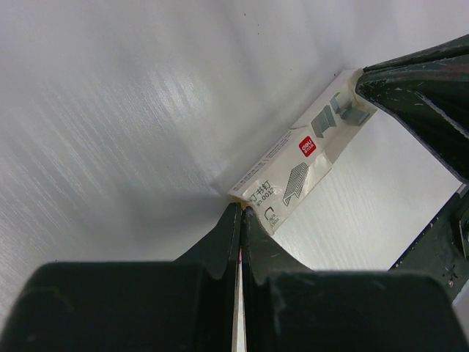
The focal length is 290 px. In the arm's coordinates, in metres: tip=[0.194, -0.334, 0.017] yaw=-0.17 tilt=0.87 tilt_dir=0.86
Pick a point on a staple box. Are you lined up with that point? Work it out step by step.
Staple box: pixel (289, 176)
Going straight down, the gripper lands at: (236, 211)
Gap right in the picture ≈ 0.021 m
Gap up in the picture ≈ 0.019 m
Picture right, in the arm's axes = (cos(yaw), sin(yaw)) = (cos(-0.17), sin(-0.17)) = (0.986, -0.169)
Picture up, in the arm's axes = (-sin(yaw), cos(yaw)) = (0.169, 0.986)
Move = gap right * picture right + gap up * picture up = 0.021 * (0.986, -0.169) + 0.019 * (0.169, 0.986) = (0.024, 0.015) m
Goal = tip + move = (0.194, -0.334) + (0.024, 0.015) = (0.218, -0.319) m
Length of the move = sqrt(0.024^2 + 0.015^2) = 0.028 m
Lined up (within 0.02 m)? 0.028 >= 0.02, so no
